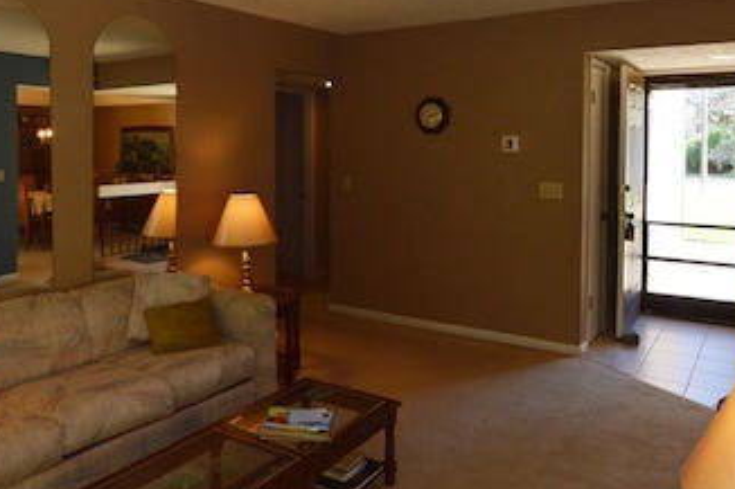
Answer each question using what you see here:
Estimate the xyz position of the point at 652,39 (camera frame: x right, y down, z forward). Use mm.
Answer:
(1909, -1393, 4398)

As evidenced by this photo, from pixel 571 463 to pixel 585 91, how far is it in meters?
2.58

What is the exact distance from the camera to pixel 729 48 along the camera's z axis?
4445mm

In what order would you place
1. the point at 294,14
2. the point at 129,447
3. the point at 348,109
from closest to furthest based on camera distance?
the point at 129,447 < the point at 294,14 < the point at 348,109

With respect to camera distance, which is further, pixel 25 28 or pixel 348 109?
pixel 348 109

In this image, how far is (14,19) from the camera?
3.24 metres

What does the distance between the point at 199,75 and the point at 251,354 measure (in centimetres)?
194

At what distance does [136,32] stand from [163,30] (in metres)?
0.21

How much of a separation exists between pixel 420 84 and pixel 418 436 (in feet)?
9.54

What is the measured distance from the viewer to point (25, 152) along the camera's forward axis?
133 inches

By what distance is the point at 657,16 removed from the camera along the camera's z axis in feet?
14.3

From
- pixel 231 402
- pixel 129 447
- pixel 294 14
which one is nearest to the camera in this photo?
pixel 129 447

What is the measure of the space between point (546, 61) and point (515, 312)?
1.90 m

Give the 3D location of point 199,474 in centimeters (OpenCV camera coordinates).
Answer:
(-62, 82, 250)

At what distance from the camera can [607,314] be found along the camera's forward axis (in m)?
5.65

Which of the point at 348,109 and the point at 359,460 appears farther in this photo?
the point at 348,109

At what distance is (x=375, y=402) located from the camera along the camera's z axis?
3.11 m

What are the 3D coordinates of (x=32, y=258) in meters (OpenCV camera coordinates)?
(-1.80, 0.06, 3.46)

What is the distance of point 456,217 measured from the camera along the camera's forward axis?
5.38 meters

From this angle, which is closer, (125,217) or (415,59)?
(125,217)

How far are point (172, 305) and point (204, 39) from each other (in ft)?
6.14

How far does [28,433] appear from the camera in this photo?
2.55 meters

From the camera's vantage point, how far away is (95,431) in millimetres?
2774
